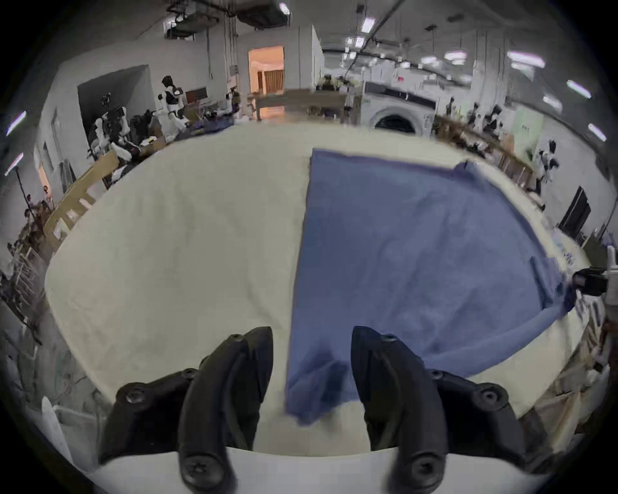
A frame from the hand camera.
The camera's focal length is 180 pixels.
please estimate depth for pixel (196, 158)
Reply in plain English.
The range from the camera to pixel (196, 158) is 0.444 m.
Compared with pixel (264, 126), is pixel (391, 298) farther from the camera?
no
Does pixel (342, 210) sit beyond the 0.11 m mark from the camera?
yes
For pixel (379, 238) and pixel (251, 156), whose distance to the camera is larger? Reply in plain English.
As for pixel (379, 238) and pixel (251, 156), the farther away is pixel (251, 156).
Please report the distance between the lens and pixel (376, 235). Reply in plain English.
The photo places pixel (376, 235) at a depth of 0.229 m.
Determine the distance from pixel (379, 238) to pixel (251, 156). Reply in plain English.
The real-world distance between pixel (379, 238) and pixel (251, 156) is approximately 0.386 m.
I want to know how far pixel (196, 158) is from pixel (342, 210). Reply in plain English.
The 3D distance between pixel (196, 158) and pixel (342, 210) comes to 0.479 m.
